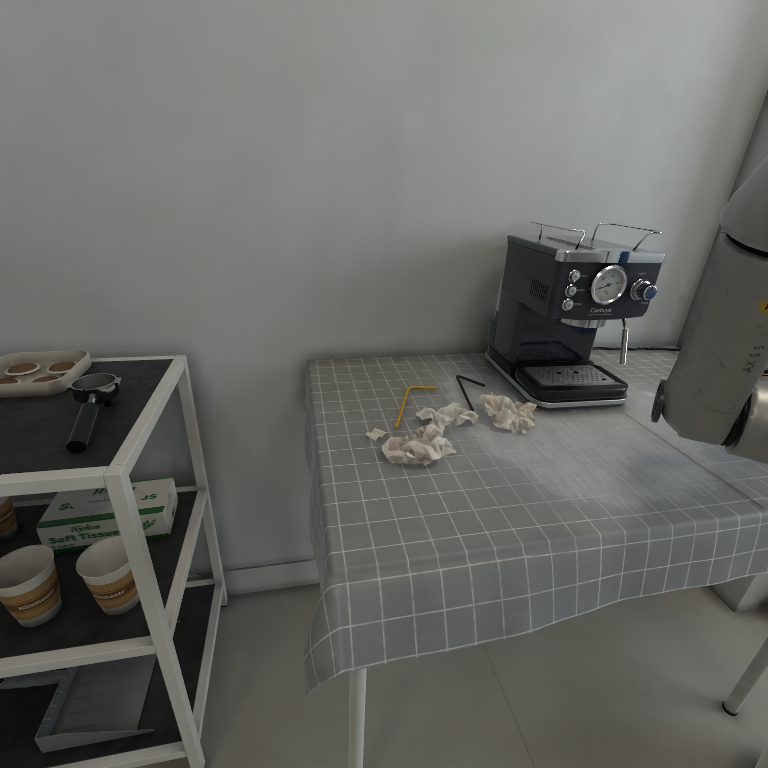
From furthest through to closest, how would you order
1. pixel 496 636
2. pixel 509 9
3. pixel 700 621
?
pixel 700 621
pixel 509 9
pixel 496 636

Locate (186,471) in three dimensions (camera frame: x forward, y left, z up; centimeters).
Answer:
(108.4, 49.7, -22.0)

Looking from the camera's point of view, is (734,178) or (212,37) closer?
(212,37)

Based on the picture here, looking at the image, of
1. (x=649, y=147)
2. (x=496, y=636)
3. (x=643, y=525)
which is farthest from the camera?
(x=649, y=147)

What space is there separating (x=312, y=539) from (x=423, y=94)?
32.81 inches

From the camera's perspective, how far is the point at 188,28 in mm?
721

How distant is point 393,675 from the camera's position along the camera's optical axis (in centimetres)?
109.9

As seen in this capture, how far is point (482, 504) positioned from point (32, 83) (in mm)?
981

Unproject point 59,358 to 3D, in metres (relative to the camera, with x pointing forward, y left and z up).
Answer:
(0.855, 0.644, 0.051)

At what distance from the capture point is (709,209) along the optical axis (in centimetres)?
105.7

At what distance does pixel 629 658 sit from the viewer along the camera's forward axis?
1163 mm

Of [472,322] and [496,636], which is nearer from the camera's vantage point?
[496,636]

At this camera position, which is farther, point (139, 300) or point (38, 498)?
point (38, 498)

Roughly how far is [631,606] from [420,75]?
151.6cm

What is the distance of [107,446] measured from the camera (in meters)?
0.618

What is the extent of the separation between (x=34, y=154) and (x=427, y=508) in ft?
2.934

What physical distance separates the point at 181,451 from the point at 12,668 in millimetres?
482

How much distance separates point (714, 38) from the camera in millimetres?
890

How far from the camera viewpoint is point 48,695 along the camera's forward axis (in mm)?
936

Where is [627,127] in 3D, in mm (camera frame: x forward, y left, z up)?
(933, -528, 556)

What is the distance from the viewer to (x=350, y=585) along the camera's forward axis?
18.53 inches

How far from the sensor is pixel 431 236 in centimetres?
95.1

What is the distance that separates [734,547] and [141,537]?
0.834 metres
